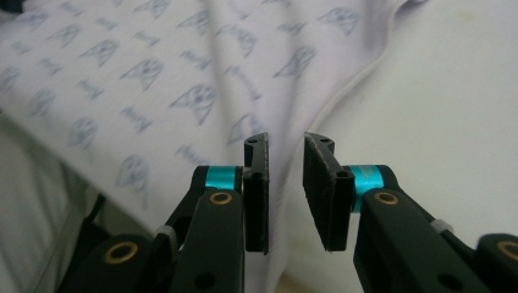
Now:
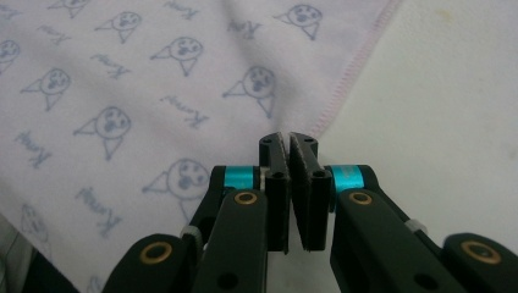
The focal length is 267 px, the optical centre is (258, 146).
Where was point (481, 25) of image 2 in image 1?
[499, 23]
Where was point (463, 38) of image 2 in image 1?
[484, 34]
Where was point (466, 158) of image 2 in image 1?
[491, 127]
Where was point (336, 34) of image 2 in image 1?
[371, 32]
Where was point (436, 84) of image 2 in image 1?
[462, 70]
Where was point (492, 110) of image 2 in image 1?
[513, 90]
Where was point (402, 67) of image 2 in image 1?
[431, 57]
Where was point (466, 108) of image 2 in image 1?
[489, 88]
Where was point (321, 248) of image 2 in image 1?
on the gripper
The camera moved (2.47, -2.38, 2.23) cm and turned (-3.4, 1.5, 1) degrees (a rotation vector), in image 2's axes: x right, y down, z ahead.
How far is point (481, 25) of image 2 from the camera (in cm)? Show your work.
Match in image 1: (499, 23)
Lens distortion: small
Without the rotation = (499, 23) rotated by (3.4, -1.5, -1) degrees = (491, 2)
Parallax in y = 2 - 25 = -23 px
Pixels from centre = 2 - 146 = -144 px
Depth = (focal length · move down - pixels from centre · move ahead) / parallax = (267 · (-2.38) - (-144) · 2.23) / (-23) = (-635.46 - (-321.12)) / (-23) = -314.34 / (-23) = 13.7 cm
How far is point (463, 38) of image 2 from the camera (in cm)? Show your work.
Match in image 1: (484, 34)
Lens distortion: small
Without the rotation = (484, 34) rotated by (3.4, -1.5, -1) degrees = (476, 14)
Parallax in y = 14 - 38 = -24 px
Pixels from centre = 14 - 146 = -132 px
Depth = (focal length · move down - pixels from centre · move ahead) / parallax = (267 · (-2.38) - (-132) · 2.23) / (-24) = (-635.46 - (-294.36)) / (-24) = -341.1 / (-24) = 14.2 cm
